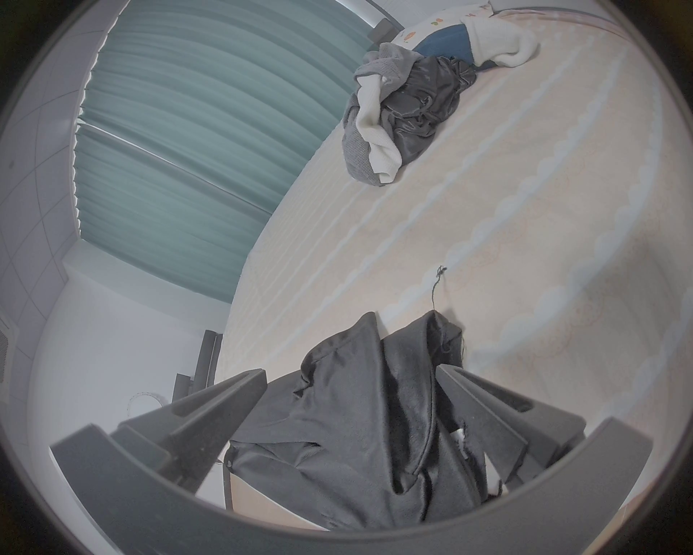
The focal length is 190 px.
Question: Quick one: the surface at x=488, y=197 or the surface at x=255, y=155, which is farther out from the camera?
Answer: the surface at x=255, y=155

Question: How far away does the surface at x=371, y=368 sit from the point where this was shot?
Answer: 14.9cm

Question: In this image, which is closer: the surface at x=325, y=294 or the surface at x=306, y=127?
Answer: the surface at x=325, y=294

